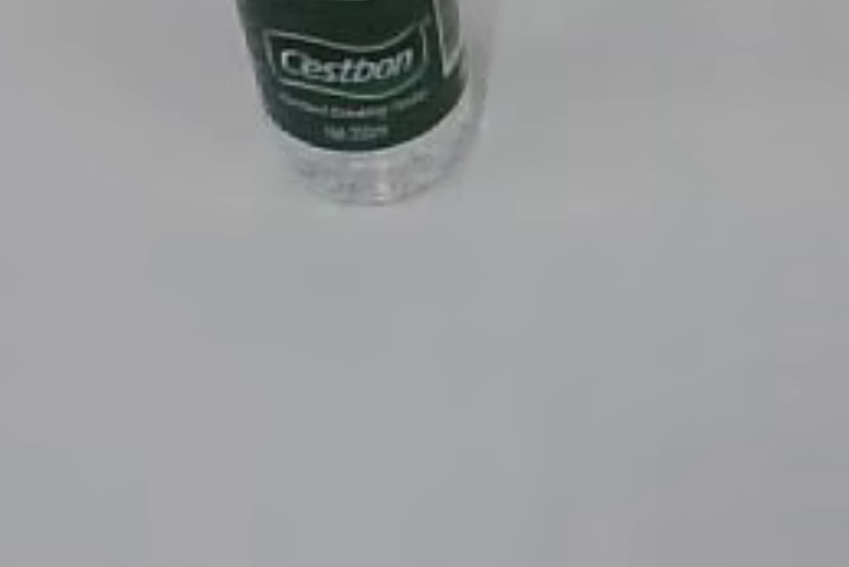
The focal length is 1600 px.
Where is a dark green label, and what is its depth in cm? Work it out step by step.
Position in the image: (358, 73)
Edges: (257, 65), (459, 41)
Apparent size = √((459 − 257)² + (65 − 41)²) = 203 px
True size ≈ 5.3 cm
Depth = focal length × true size / apparent size = 1600 × 5.3 / 203 = 41.8 cm
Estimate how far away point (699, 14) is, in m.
0.498
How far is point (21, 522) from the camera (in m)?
0.392
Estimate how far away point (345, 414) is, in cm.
41.0
